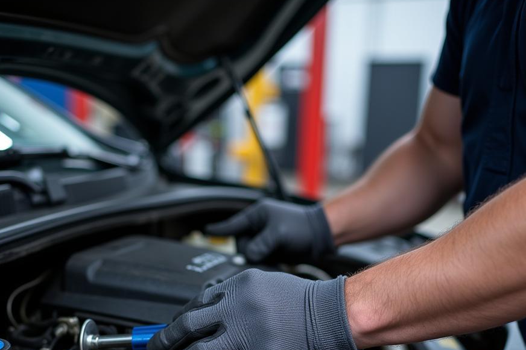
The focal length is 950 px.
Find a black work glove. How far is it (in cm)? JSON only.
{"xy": [253, 331], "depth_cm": 99.6}
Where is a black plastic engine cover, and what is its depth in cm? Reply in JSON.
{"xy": [140, 278], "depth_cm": 115.9}
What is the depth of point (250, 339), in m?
1.00
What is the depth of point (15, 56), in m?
1.30
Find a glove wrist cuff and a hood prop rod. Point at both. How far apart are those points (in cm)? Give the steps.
Glove wrist cuff: pixel (330, 322), depth ≈ 100.0 cm
Hood prop rod: pixel (256, 131), depth ≈ 167.2 cm
Offset in the image plane ≈ 32.4 cm
Depth offset = 167.2 - 100.0 = 67.2 cm
Straight-line distance = √(offset in the image plane² + depth offset²) = √(32.4² + 67.2²) = 74.6 cm
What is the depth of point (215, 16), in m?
1.50
